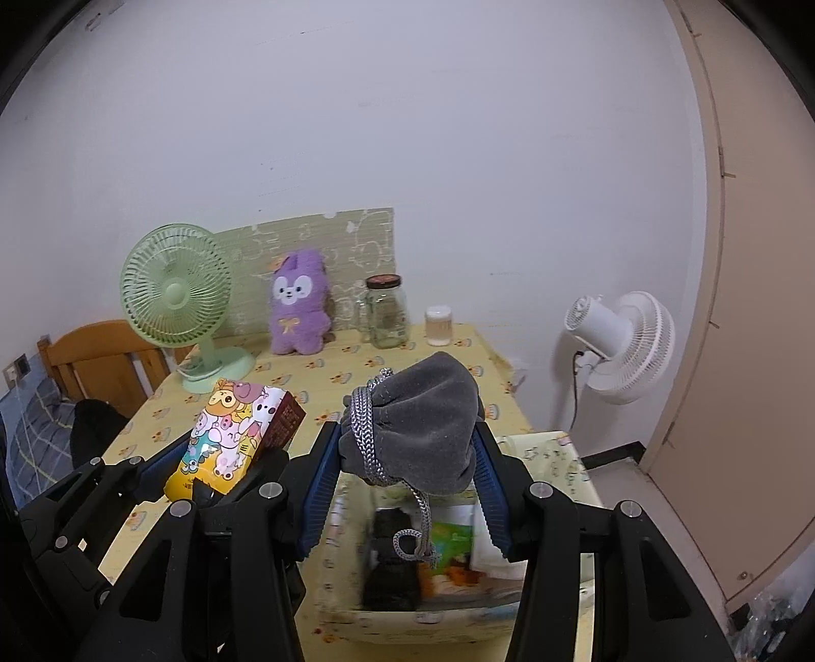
**Question:** For the white fan, the stationary target, which direction must the grey drawstring pouch be moved horizontally in the image?
**Answer:** right

**Question:** With the gripper camera view in mind, would the grey drawstring pouch be wider than 0.02 m? Return a boolean.
**Answer:** true

**Question:** Toward the grey drawstring pouch: does the white fan go closer to the camera or farther from the camera?
**Answer:** closer

